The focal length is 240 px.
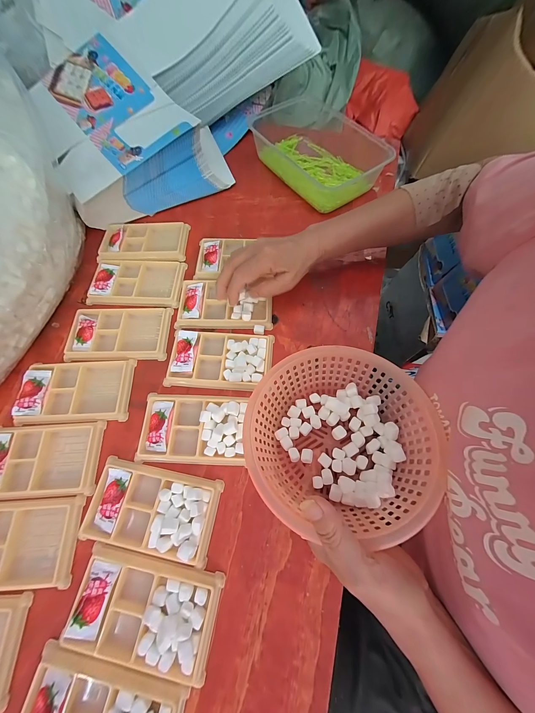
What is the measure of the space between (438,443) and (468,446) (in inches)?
0.94

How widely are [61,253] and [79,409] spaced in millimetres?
219

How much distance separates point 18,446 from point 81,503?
103 mm

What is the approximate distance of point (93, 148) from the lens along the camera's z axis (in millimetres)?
393

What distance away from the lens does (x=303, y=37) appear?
430mm

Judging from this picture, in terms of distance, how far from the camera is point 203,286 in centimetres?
35.4

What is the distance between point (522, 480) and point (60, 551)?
0.404 meters

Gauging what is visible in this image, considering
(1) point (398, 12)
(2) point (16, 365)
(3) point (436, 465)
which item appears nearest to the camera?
(3) point (436, 465)

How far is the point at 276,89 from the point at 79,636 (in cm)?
87.7

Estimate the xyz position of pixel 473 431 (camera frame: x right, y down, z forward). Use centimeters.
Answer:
(15.1, 5.5, 17.6)

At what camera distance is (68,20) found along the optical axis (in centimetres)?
43.9

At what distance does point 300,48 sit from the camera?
43.1 centimetres

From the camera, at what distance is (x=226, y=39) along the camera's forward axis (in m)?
0.423

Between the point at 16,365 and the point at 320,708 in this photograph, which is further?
the point at 16,365

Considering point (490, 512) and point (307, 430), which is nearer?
point (490, 512)

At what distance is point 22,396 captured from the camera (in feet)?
0.960

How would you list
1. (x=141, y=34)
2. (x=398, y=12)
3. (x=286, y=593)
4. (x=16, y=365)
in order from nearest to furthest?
(x=286, y=593)
(x=16, y=365)
(x=141, y=34)
(x=398, y=12)

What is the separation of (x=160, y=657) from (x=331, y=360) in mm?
311

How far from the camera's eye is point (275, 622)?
0.742ft

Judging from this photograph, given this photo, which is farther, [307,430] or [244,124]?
[244,124]

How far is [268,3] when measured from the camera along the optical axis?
16.17 inches

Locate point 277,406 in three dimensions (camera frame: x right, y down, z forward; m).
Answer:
(0.012, 0.059, 0.279)

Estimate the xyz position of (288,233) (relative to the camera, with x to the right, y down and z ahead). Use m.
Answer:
(0.036, -0.207, 0.403)
